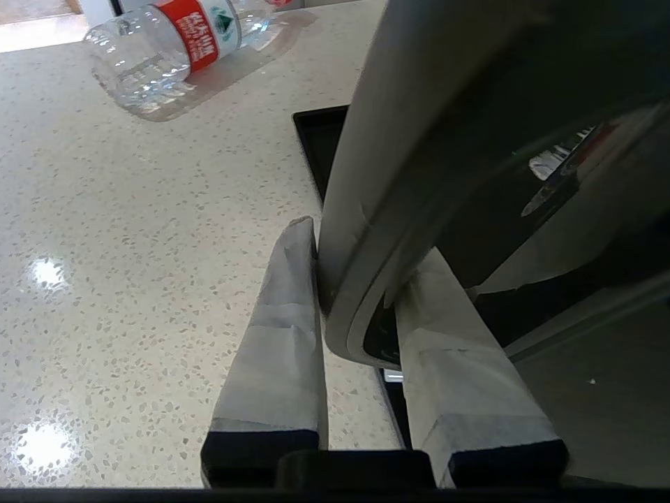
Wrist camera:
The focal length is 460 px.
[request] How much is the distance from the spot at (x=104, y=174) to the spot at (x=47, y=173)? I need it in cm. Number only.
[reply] 4.8
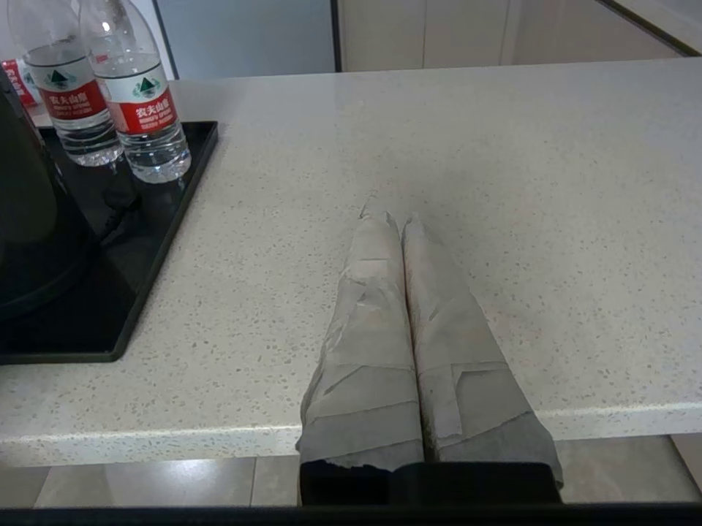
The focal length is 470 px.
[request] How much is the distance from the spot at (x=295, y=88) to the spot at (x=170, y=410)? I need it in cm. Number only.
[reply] 48.4
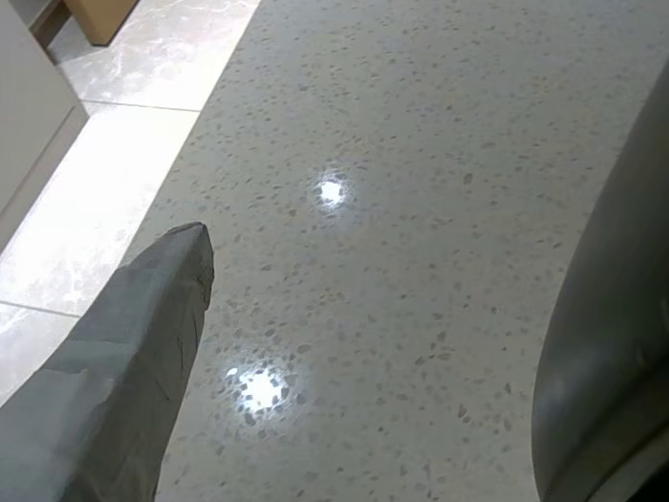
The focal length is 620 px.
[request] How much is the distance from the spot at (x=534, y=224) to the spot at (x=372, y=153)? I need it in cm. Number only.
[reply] 8.8
